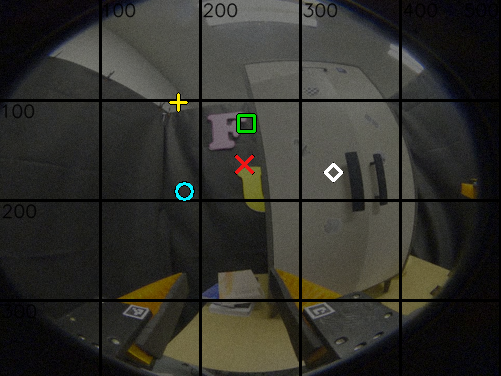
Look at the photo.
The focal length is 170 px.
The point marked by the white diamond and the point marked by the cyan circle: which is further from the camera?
I think the point marked by the cyan circle.
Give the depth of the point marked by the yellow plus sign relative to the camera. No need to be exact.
About 2066 mm from the camera.
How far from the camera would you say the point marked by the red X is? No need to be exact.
It's roughly 1100 mm from the lens.
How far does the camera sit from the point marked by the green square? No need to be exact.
It's about 1158 mm away.
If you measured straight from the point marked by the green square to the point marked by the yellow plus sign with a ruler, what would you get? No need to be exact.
They're about 1680 mm apart.
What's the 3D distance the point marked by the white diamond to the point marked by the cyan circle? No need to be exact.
Around 917 mm.
